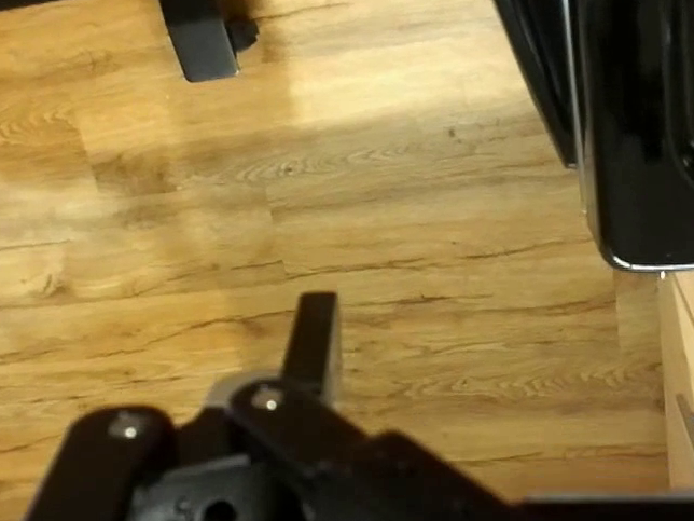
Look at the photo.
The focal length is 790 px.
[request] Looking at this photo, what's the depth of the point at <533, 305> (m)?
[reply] 1.227
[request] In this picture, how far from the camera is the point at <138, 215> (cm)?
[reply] 130.9
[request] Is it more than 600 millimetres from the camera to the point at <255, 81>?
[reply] Yes.
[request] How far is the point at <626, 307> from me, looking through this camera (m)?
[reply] 1.196
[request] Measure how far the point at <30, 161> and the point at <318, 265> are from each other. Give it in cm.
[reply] 49.0
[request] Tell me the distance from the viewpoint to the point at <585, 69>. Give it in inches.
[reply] 8.8
